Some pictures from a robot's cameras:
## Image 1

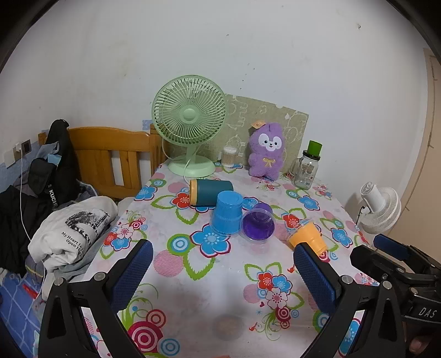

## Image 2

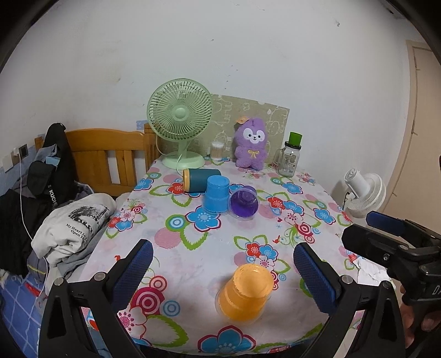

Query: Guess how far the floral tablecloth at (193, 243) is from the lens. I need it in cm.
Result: 33.0 centimetres
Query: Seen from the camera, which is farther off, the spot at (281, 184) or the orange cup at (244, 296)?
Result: The spot at (281, 184)
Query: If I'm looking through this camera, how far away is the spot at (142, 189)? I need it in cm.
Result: 47.0 centimetres
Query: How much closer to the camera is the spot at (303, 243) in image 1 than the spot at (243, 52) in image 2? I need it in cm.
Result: 43.4 centimetres
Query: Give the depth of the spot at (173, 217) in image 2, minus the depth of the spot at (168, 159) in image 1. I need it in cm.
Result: -27.9 centimetres
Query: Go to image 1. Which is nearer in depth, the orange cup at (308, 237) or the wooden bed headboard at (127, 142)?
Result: The orange cup
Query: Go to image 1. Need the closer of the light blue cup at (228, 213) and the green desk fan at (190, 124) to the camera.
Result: The light blue cup
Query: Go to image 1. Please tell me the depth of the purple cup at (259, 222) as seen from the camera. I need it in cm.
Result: 37.4 centimetres
